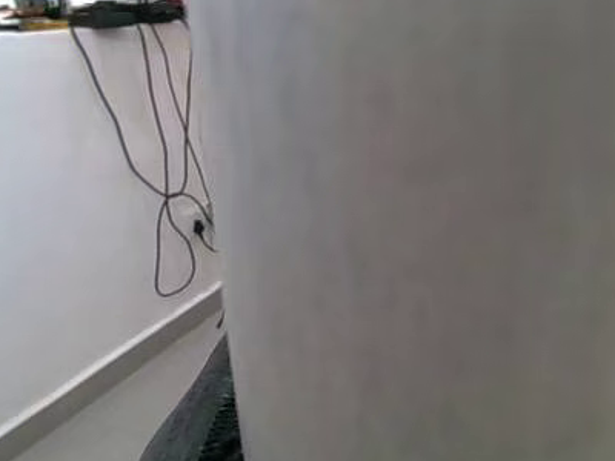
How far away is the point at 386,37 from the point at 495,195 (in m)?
0.016

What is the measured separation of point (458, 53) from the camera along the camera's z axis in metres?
0.048

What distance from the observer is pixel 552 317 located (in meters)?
0.053

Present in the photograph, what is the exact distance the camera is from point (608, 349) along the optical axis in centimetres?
5.3

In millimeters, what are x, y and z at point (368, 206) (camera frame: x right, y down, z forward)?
(5, -2, 52)

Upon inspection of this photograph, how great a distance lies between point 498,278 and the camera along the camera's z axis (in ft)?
0.172

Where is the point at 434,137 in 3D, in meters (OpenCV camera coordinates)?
(0.010, -0.008, 0.050)

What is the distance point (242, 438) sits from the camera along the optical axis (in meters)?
0.062

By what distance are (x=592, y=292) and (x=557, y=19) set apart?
0.023 m

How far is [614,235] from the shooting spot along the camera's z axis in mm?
50

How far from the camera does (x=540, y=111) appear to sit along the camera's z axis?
48mm

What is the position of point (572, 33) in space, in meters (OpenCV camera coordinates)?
(0.020, -0.015, 0.046)

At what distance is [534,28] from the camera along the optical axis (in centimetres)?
4.6

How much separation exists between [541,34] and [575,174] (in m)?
0.012

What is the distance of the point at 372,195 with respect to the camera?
0.052 metres
